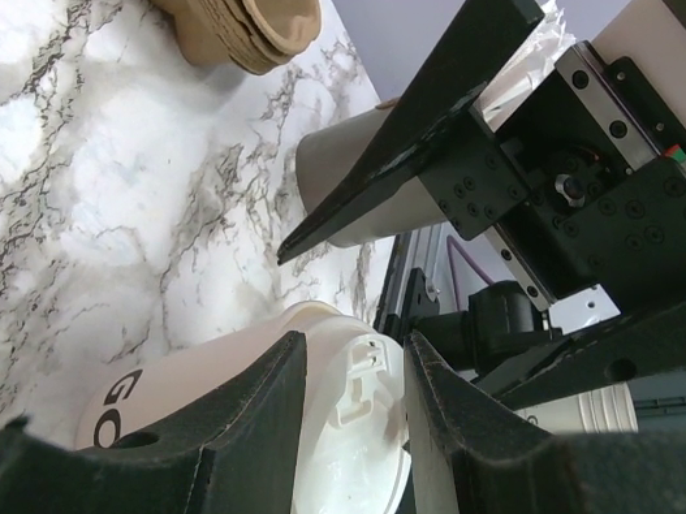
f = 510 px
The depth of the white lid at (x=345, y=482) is 16.9 centimetres.
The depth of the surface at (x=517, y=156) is 19.8 centimetres.
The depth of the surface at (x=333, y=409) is 16.6 centimetres.
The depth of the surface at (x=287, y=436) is 11.3 centimetres.
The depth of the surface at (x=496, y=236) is 22.1 centimetres.
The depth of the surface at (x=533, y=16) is 15.0 centimetres.
